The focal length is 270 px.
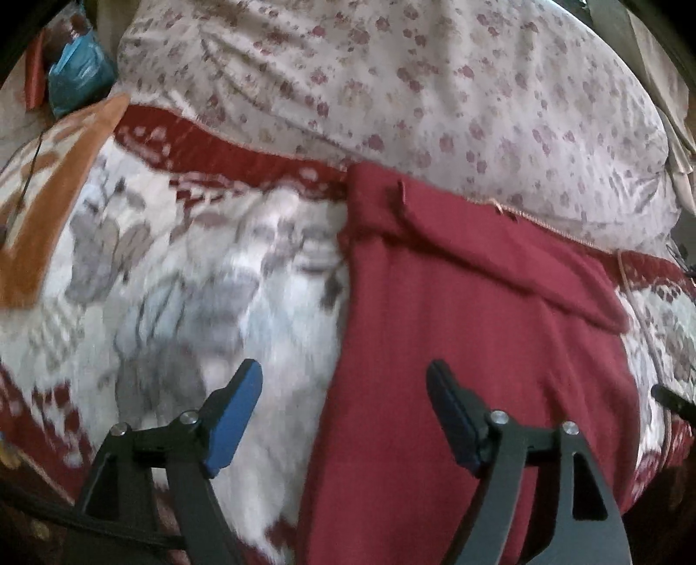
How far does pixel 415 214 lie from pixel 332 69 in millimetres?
306

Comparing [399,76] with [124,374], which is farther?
[399,76]

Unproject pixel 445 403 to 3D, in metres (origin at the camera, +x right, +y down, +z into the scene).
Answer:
(0.037, 0.042, 0.087)

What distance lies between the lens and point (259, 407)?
0.143 meters

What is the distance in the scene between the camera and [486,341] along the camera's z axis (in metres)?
0.180

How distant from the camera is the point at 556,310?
0.215 metres

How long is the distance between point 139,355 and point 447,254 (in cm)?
26.4

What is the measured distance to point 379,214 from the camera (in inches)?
8.96

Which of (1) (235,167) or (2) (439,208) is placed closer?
(2) (439,208)

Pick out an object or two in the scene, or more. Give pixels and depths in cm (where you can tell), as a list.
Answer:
- dark red garment (470, 348): 17.5 cm
- orange-bordered cloth (57, 209)

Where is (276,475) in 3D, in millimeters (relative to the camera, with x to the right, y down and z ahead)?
(-39, 106, 123)

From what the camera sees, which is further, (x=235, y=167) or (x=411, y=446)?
(x=235, y=167)

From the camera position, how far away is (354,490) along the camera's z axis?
0.375ft

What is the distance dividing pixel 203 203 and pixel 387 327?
0.265 meters

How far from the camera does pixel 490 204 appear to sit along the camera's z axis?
0.341 m

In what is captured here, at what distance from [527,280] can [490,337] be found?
0.094 m

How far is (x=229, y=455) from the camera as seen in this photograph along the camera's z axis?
7.0cm

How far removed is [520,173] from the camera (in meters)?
0.348
